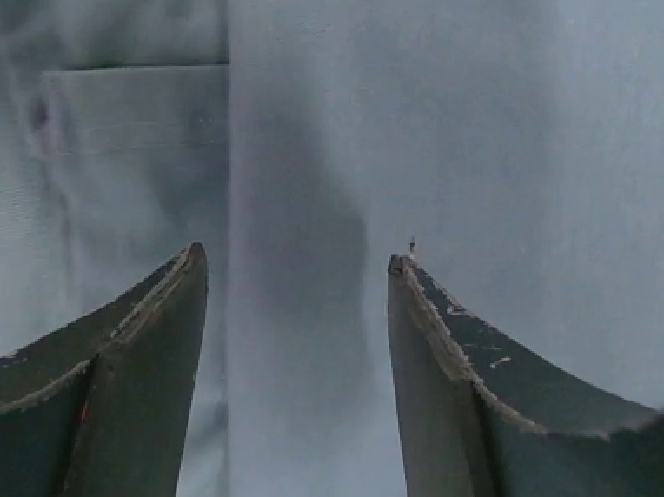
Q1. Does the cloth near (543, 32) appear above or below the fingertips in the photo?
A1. In the photo, the cloth near (543, 32) is above the fingertips.

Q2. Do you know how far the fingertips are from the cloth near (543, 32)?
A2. The Euclidean distance from the gripper fingertips to the cloth near (543, 32) is 9.1 cm.

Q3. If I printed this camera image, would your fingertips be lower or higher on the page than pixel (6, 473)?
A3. In the camera image, the fingertips appear higher than pixel (6, 473).

